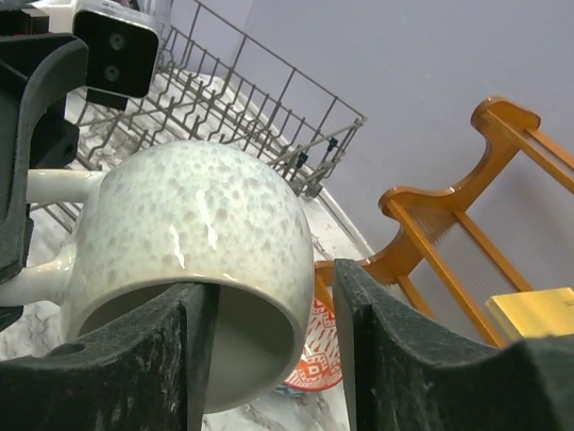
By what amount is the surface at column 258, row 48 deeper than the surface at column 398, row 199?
approx. 42.6 cm
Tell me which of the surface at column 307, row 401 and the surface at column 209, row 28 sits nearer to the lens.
the surface at column 307, row 401
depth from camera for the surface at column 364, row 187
approx. 71.5 cm
